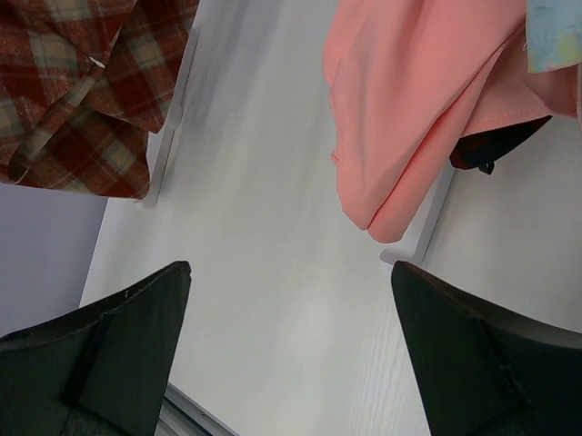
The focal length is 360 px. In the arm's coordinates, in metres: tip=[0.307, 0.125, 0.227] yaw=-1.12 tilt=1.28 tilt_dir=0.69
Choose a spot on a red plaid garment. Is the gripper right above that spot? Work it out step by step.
Red plaid garment: at (89, 67)
Where the gripper would land: (446, 305)
Error right in the image ≈ -0.322 m
Error up in the image ≈ 0.292 m
Image right, in the arm's axes = (cos(yaw), sin(yaw)) = (cos(-1.12), sin(-1.12)) = (0.436, -0.900)
Image up, in the arm's axes = (-sin(yaw), cos(yaw)) = (0.900, 0.436)
Move = error right · image right + error up · image up = -0.322 · (0.436, -0.900) + 0.292 · (0.900, 0.436) = (0.122, 0.417) m
Goal = tip + move = (0.307, 0.125) + (0.122, 0.417) = (0.429, 0.542) m
Length of the move = √(0.122² + 0.417²) = 0.434 m
Lined up (within 0.02 m)? 0.434 ≥ 0.02, so no
